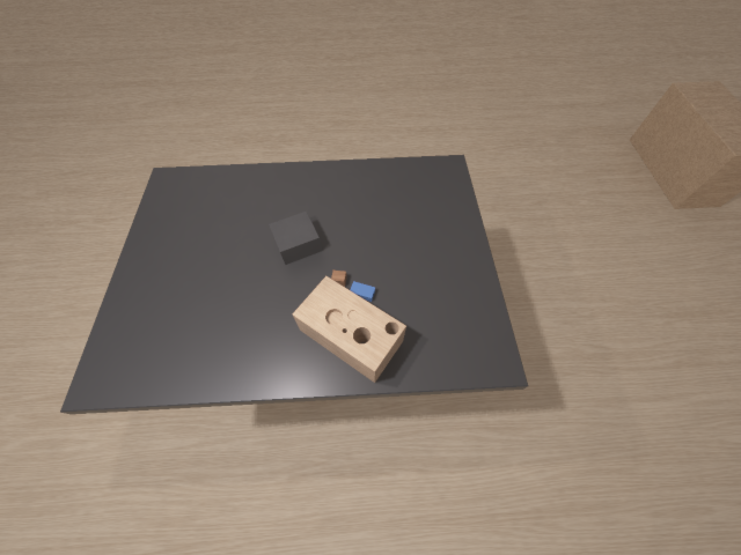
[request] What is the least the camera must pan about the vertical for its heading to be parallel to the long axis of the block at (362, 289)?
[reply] 71 degrees
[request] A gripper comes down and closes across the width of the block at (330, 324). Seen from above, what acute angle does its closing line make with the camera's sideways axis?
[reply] 54 degrees
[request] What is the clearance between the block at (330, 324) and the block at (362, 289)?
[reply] 21mm
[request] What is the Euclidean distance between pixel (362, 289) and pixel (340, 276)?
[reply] 54mm
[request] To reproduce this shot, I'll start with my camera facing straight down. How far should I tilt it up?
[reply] 30 degrees
